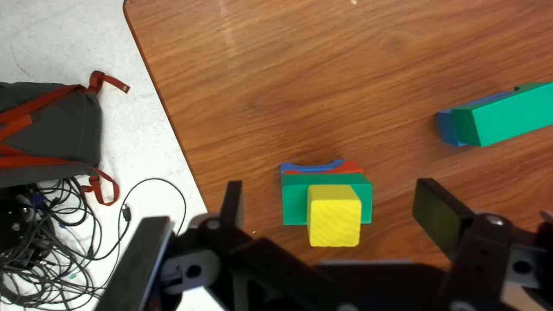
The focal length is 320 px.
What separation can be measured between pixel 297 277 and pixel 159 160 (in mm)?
1079

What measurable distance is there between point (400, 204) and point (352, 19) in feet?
0.573

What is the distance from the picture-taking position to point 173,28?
281 millimetres

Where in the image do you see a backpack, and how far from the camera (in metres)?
[52, 134], 0.913 metres

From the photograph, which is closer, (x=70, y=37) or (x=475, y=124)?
(x=475, y=124)

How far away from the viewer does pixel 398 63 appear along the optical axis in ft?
0.907

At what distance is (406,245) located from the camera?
312 millimetres

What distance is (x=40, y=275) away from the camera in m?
1.176

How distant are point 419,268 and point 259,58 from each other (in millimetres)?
228

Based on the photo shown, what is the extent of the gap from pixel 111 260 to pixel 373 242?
1.150m

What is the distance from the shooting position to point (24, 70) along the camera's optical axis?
1033 mm

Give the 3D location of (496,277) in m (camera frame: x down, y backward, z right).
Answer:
(0.032, -0.085, 0.059)

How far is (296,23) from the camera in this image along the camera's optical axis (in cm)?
27.4

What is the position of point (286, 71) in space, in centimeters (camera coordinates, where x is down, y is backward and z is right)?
(-7.6, -28.2, 0.9)

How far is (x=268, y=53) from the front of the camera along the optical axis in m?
0.280

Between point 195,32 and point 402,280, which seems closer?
point 402,280

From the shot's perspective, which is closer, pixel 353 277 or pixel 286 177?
pixel 353 277

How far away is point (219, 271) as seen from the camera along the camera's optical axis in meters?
0.116

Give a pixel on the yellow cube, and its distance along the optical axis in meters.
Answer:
[334,221], 0.183 meters
